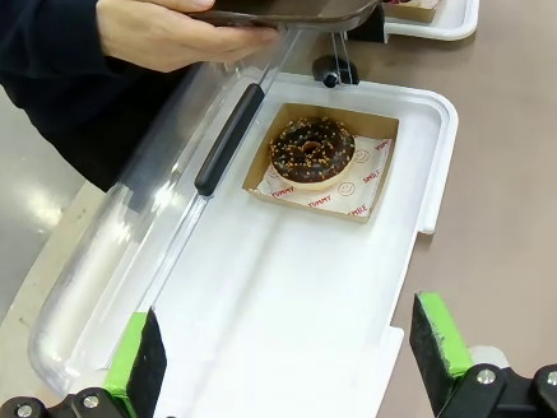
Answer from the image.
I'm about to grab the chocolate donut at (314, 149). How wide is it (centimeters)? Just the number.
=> 9.1
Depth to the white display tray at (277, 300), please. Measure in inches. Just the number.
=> 17.2
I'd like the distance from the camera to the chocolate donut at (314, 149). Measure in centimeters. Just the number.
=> 49.7
